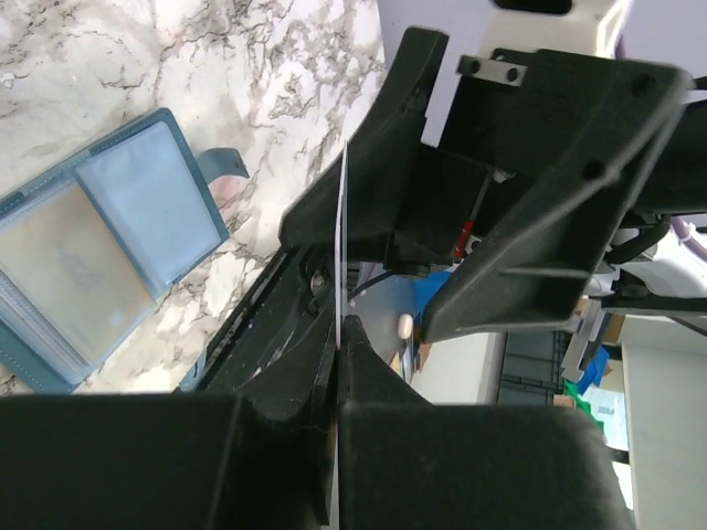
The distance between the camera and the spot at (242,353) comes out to 0.399 m.
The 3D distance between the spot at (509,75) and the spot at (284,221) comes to 0.119 m.
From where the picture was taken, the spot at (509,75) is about 0.191 m away.
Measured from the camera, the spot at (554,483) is 0.029 m away.
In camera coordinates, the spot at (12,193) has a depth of 0.207 m.
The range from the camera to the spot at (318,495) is 0.077 m.
